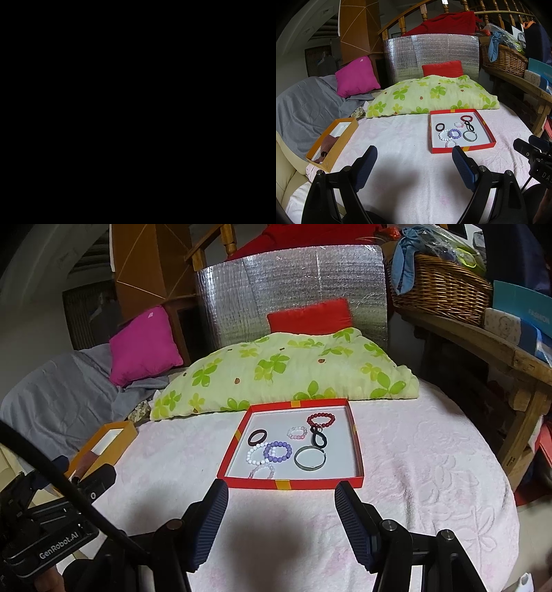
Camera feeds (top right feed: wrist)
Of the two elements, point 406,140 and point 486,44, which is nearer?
point 406,140

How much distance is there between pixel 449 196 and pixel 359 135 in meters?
0.51

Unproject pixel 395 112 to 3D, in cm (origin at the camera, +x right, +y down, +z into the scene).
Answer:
(-10.7, -3.7, 62.0)

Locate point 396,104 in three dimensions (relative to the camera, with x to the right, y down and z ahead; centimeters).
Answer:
(-10.0, -7.8, 61.1)

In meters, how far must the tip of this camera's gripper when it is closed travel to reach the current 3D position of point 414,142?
0.31

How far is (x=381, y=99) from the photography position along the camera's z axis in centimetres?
66.9

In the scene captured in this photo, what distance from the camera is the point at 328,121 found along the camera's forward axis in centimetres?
54.6

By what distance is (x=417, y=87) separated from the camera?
2.113 feet

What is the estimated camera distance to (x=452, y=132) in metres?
0.43

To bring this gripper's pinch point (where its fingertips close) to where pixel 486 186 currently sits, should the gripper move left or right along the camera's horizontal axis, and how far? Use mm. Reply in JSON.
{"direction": "right", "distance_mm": 51}

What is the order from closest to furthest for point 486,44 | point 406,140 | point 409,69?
point 406,140 → point 486,44 → point 409,69

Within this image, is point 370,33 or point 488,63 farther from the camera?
point 370,33

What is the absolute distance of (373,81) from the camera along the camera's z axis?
0.81m

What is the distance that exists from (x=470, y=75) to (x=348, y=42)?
53.58 inches

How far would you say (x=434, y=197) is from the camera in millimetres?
233

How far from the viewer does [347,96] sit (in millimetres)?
745

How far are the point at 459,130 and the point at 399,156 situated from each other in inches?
10.67

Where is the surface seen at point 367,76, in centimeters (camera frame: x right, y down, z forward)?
(-39.5, -35.4, 78.3)

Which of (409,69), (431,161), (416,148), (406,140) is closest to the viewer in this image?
(431,161)

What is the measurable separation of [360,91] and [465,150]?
2.774 ft

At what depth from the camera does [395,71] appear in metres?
1.10

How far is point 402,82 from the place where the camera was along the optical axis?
0.76 m

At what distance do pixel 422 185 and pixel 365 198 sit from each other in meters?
0.19

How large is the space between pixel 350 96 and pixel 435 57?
905 mm

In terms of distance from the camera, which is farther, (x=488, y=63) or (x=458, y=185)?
(x=488, y=63)

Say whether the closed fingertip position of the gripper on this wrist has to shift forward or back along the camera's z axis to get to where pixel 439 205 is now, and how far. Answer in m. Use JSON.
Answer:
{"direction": "forward", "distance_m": 0.080}

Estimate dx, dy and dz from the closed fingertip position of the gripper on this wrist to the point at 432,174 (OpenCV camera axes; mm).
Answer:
(60, 144, 168)
